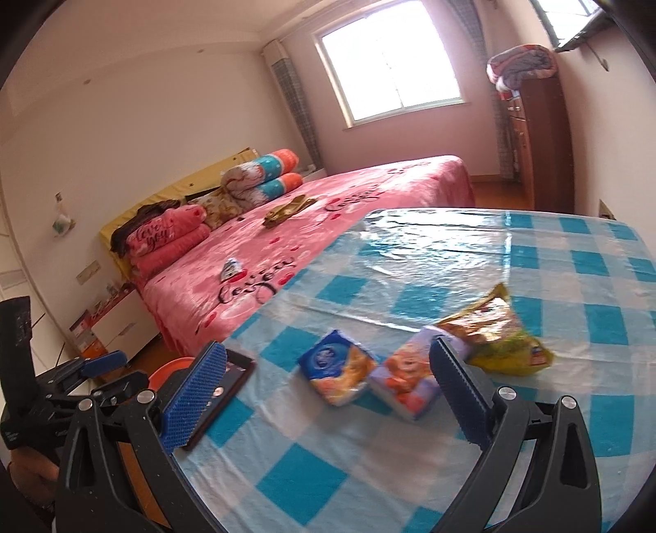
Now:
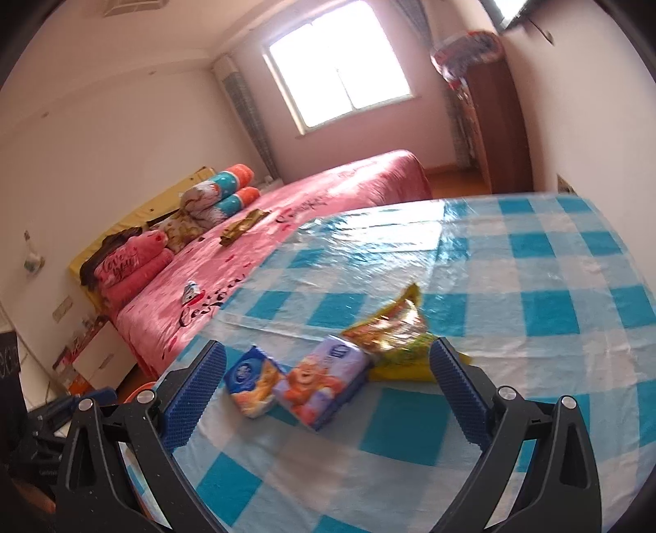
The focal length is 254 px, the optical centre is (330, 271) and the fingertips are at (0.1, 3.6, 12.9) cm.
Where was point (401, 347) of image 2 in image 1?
[504, 339]
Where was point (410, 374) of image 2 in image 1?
[506, 366]
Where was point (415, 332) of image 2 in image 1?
[513, 327]
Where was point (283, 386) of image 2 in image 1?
[383, 373]
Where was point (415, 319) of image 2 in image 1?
[510, 315]
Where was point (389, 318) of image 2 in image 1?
[482, 313]
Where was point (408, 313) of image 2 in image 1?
[502, 309]
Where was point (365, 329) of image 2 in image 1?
[462, 321]
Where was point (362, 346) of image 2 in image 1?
[462, 337]
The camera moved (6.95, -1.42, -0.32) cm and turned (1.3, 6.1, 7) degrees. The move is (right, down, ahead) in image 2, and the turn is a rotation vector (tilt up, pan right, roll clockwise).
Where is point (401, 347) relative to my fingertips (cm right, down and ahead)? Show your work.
Same point in image 1: (504, 339)
Lens distortion: too large to triangulate
Depth ≈ 16.7 cm
Right of the camera ≈ 5.0 cm
Down from the camera ≈ 5.3 cm
From the fingertips = (right, down, depth) - fingertips = (5.0, 5.3, 16.7) - (0.1, 3.6, 12.9) = (4.9, 1.7, 3.8) cm
Would the fingertips close on that exact spot? no
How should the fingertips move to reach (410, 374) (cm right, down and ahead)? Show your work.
Same point in image 1: (506, 366)
Lens distortion: too large to triangulate
Depth ≈ 16.6 cm
Right of the camera ≈ 5.8 cm
Down from the camera ≈ 7.4 cm
From the fingertips = (right, down, depth) - fingertips = (5.8, 7.4, 16.6) - (0.1, 3.6, 12.9) = (5.7, 3.8, 3.7) cm
Would the fingertips close on that exact spot? no
